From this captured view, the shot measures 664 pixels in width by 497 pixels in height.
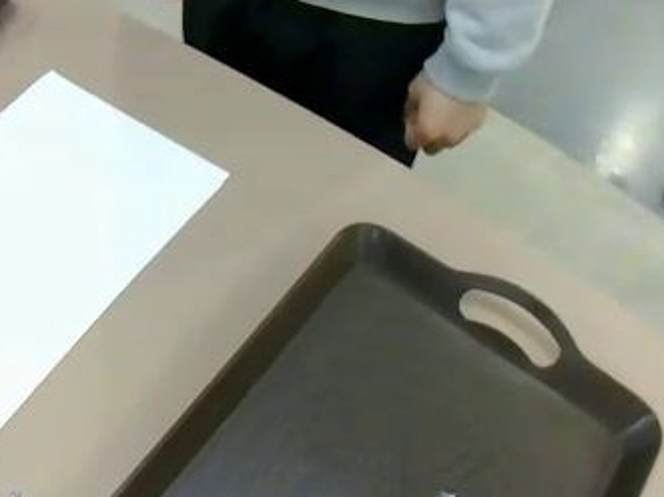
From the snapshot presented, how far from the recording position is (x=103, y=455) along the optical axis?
16.18 inches

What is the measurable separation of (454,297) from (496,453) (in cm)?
10.7

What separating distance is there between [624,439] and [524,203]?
118.3cm

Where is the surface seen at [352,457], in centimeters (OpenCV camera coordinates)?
(1.4, 12.8, 43.7)

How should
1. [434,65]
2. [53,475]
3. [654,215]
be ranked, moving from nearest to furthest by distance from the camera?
[53,475], [434,65], [654,215]

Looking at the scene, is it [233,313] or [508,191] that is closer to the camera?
[233,313]

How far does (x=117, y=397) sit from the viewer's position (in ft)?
1.42

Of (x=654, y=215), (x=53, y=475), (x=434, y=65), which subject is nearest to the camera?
(x=53, y=475)

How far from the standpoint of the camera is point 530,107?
181.0cm

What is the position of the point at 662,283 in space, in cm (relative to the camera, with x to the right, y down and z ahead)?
(73.4, 6.4, 150.9)

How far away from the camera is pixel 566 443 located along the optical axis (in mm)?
459

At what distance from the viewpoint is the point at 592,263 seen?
1527mm

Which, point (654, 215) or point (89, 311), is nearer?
point (89, 311)

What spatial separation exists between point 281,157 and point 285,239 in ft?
0.24

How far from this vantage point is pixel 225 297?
0.48 meters

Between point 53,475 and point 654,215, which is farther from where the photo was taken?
point 654,215

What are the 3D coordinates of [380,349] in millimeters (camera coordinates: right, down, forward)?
(32, 66, 476)

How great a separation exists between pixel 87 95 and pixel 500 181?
3.997 feet

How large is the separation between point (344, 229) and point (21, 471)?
0.26m

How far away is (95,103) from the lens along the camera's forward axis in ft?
1.82

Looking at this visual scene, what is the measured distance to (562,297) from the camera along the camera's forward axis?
50.7 centimetres

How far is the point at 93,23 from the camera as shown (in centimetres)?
61.0

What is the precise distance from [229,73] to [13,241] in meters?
0.23
